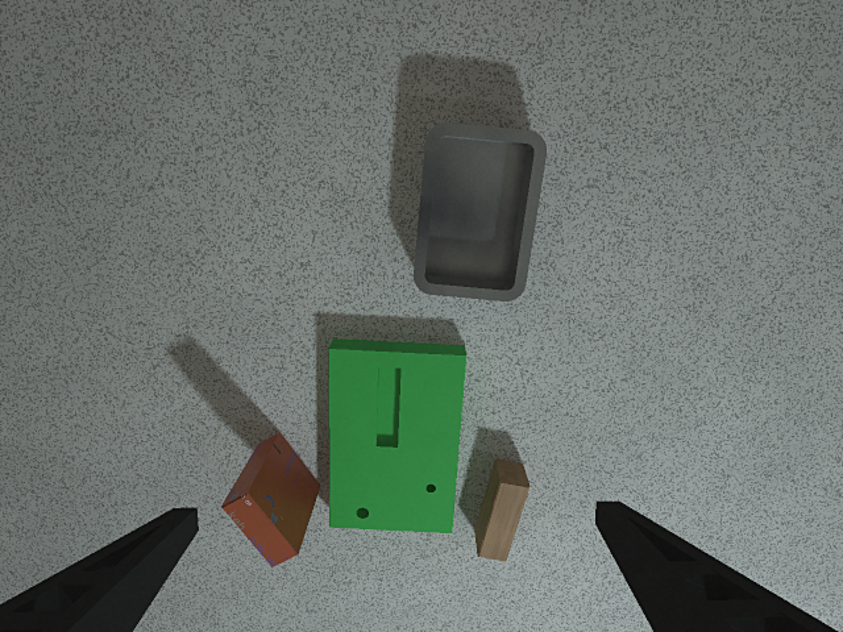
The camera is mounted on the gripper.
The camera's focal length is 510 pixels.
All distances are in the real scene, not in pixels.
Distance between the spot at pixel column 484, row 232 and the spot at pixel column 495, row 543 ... 178 millimeters
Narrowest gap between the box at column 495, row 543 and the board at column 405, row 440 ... 16 millimeters
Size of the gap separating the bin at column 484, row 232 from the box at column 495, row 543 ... 104 millimeters
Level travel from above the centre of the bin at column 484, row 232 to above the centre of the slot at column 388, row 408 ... 114 millimeters
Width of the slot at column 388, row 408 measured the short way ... 12 millimeters
